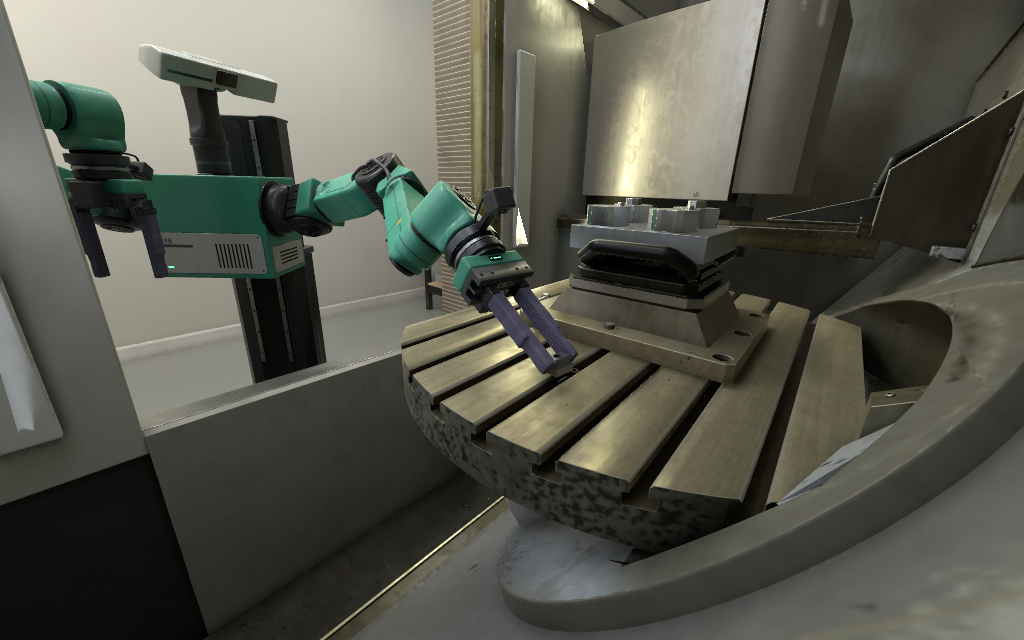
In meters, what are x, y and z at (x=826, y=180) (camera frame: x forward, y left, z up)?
(1.278, -1.021, 0.453)

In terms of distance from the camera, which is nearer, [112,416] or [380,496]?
[112,416]

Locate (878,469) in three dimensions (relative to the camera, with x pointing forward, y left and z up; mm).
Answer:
(217, -202, -82)

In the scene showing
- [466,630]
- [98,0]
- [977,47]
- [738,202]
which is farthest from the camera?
[98,0]

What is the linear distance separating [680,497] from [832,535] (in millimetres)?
79

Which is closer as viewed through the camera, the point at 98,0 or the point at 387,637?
the point at 387,637

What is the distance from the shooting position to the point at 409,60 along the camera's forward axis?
3199 mm

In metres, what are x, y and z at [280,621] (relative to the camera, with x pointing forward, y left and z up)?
(0.734, 0.431, -0.562)

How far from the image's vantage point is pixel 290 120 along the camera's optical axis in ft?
8.790

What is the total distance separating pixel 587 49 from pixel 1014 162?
93.4 centimetres

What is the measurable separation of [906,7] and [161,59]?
178.2cm

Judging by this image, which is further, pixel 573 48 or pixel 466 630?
pixel 573 48

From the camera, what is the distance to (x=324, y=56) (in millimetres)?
2741

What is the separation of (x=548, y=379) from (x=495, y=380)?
0.055 metres

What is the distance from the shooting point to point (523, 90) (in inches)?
37.42

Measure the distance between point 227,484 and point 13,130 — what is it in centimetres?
54.7

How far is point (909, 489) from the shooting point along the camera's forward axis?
0.672 feet

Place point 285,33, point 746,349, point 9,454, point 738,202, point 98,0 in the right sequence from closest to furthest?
point 746,349 → point 9,454 → point 738,202 → point 98,0 → point 285,33

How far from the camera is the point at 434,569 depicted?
25.55 inches

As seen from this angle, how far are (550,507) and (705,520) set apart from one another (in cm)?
10.8

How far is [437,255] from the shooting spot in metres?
0.500

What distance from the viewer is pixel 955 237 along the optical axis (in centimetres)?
58.8

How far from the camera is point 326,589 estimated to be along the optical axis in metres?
0.793
